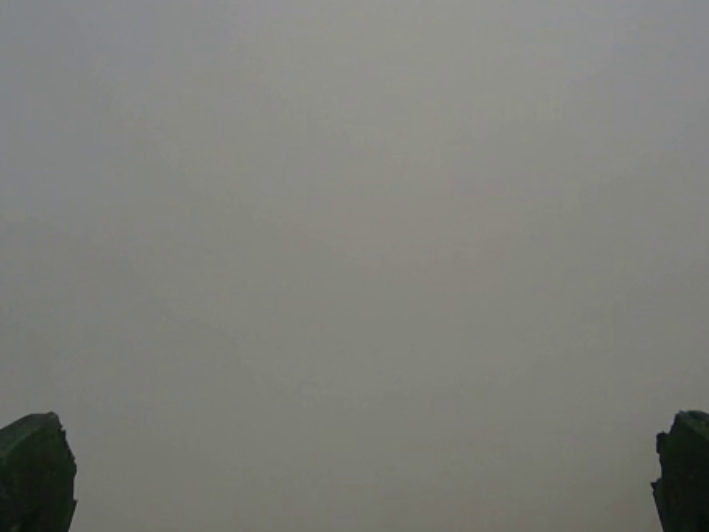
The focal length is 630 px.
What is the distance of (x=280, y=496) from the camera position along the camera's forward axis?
55.8cm

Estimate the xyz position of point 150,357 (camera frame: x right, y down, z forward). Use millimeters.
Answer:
(-168, 74, 519)

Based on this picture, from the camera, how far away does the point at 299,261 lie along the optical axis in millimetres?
510

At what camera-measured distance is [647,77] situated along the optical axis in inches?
19.61

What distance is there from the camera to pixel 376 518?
571 mm

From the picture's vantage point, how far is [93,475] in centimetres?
54.0

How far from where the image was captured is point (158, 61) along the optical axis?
465 mm

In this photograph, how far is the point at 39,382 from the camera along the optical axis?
1.695 feet

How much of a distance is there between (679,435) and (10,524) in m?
0.09

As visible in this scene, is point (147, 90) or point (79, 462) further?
point (79, 462)

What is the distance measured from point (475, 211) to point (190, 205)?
22.9 centimetres

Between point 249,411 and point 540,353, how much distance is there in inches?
10.00

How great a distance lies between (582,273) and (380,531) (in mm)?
289

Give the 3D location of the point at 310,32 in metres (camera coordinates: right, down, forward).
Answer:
(-0.034, -0.179, 0.469)

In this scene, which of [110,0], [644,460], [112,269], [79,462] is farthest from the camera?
[644,460]

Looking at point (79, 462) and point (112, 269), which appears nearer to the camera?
point (112, 269)

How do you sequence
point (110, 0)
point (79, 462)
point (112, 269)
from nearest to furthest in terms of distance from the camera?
1. point (110, 0)
2. point (112, 269)
3. point (79, 462)

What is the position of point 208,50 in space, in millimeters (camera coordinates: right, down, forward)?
(-111, -164, 466)

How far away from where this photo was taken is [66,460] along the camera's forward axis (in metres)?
0.10

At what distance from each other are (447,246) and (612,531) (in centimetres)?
31.9

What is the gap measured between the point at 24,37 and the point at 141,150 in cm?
11.8

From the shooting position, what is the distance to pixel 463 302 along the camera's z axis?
53.0 centimetres
